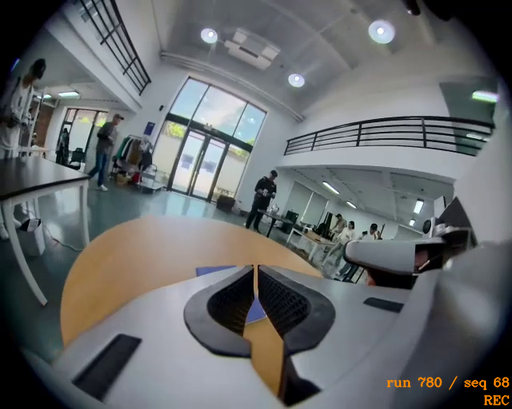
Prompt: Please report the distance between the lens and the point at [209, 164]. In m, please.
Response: about 3.83m

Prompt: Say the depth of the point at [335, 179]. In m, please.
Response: about 3.48m

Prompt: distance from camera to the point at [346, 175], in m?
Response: about 2.81m

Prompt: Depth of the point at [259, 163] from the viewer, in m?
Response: about 4.20m

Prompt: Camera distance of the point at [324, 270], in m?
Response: about 2.53m

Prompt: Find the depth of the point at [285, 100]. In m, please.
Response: about 3.56m

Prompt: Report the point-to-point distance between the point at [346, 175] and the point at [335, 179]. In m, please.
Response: about 0.68m

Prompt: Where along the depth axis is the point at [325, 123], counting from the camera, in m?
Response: about 2.80m

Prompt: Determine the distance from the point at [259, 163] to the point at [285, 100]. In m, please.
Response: about 2.70m

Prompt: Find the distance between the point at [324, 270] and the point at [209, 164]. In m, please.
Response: about 4.65m

